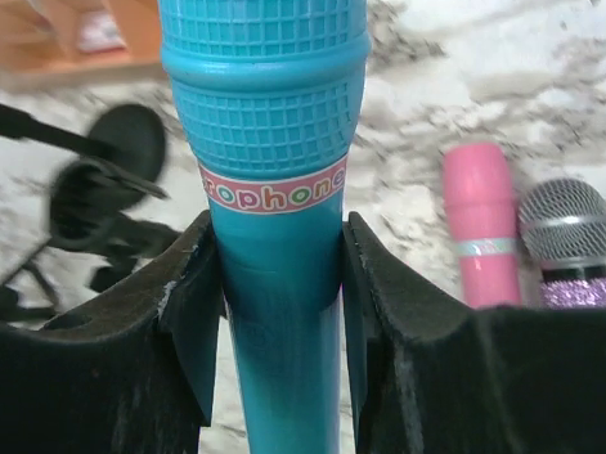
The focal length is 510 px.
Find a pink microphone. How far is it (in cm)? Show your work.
Location: (479, 194)
Edges: (449, 226), (515, 222)
Span in pixels = sqrt((515 - 449)^2 + (226 - 222)^2) = 66 px
Actual span: about 3.9 cm
Depth = focal length * actual span / span in pixels = 510 * 3.9 / 66 = 30.1 cm
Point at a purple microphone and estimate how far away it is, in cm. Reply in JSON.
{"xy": [565, 216], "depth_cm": 27.8}
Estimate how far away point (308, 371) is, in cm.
14.0
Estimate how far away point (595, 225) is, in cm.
27.5
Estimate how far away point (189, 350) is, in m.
0.09
